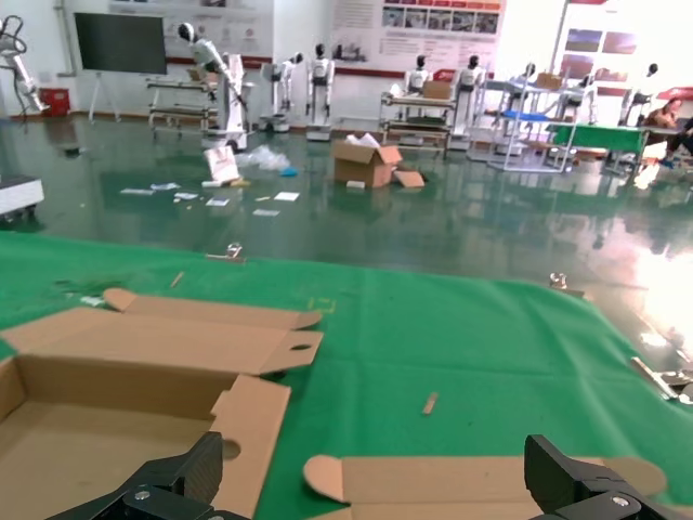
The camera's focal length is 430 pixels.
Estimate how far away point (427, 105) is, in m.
5.456
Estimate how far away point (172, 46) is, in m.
6.013
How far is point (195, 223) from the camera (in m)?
3.057
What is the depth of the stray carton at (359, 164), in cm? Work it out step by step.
Real size ≈ 56.6 cm
Edges: (335, 162), (392, 168)
Size in pixels = sqrt((392 - 335)^2 + (168 - 162)^2) = 57 px
Depth = focal length * real size / size in pixels = 430 * 56.6 / 57 = 427.0 cm
